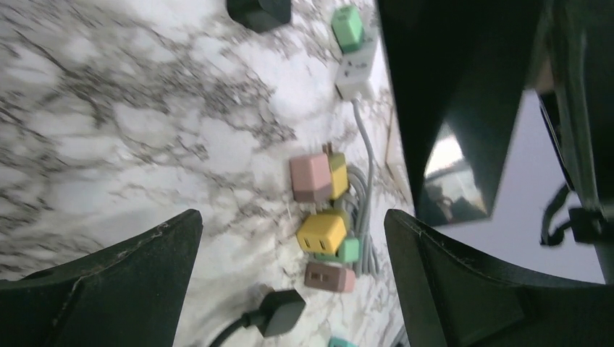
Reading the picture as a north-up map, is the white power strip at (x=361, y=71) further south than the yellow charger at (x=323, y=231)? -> No.
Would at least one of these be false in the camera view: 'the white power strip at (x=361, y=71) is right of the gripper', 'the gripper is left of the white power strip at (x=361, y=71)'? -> No.
